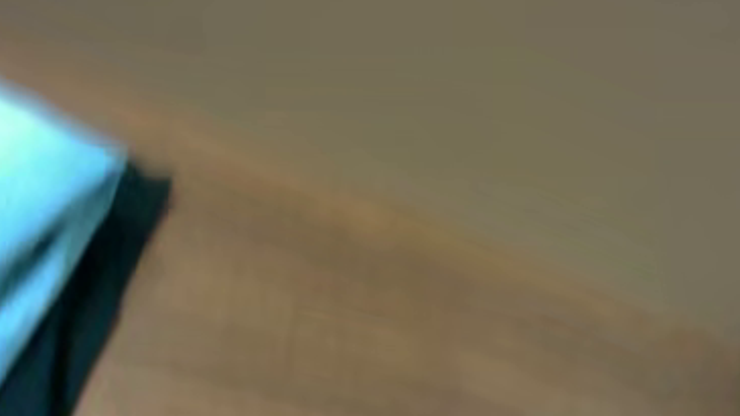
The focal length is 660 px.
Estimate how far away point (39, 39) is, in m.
0.535
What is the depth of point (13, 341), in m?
0.370
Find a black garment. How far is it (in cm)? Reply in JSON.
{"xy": [27, 412], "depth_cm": 36.6}
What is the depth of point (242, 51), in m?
0.529
